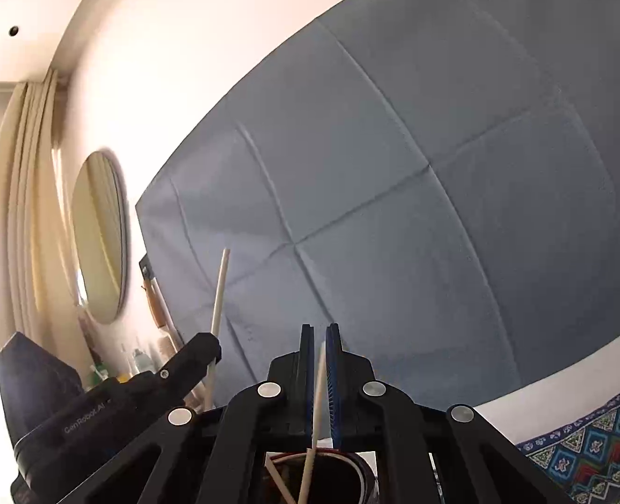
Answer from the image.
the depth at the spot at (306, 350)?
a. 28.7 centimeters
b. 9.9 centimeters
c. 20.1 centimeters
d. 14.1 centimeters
b
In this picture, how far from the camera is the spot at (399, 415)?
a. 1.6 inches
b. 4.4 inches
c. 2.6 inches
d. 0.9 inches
c
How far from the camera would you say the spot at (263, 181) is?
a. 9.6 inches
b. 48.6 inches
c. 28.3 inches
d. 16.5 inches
d
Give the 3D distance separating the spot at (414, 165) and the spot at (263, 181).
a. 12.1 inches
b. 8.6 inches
b
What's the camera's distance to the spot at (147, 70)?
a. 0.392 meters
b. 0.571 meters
b
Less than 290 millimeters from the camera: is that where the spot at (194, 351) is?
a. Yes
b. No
a
